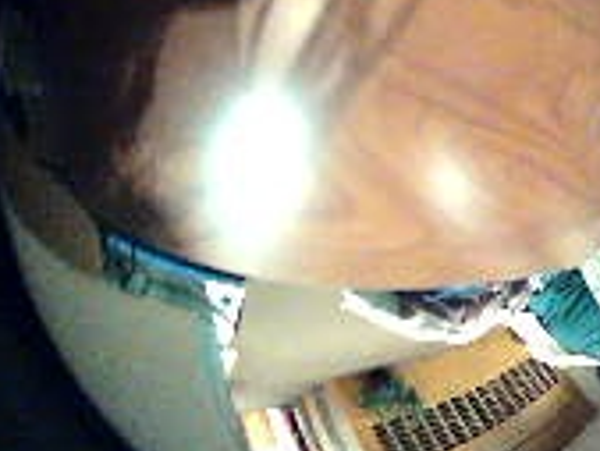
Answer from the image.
Tell me the distance from the camera to the spot at x=328, y=37. Tell me briefly. The depth is 60 mm.
Tell me the distance from the camera to the spot at x=452, y=282. Tell me briefly. The depth is 190 mm.
Tell me the distance from the camera to the spot at x=541, y=26. Tell me briefly. The depth is 44 mm.
Tell me the distance from the camera to the spot at x=463, y=47. Tell me briefly. The depth is 56 mm.
